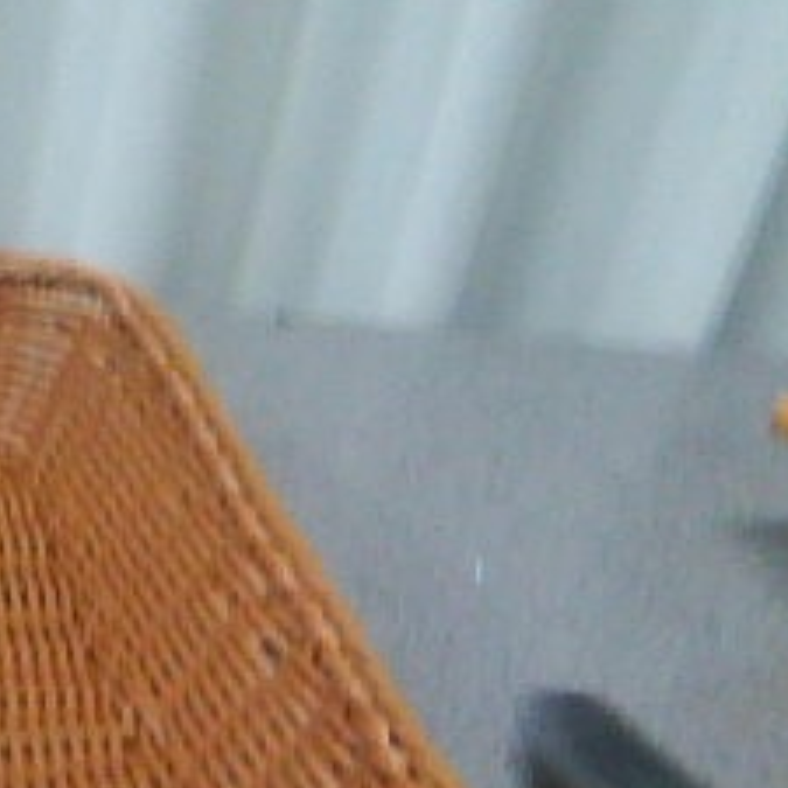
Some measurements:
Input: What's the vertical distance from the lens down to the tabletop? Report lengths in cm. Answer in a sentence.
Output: It's 28.1 centimeters up.
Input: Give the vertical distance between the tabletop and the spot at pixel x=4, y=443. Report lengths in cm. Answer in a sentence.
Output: It's 1.7 centimeters up.
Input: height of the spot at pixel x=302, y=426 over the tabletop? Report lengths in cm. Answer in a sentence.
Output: It's 0.0 centimeters up.
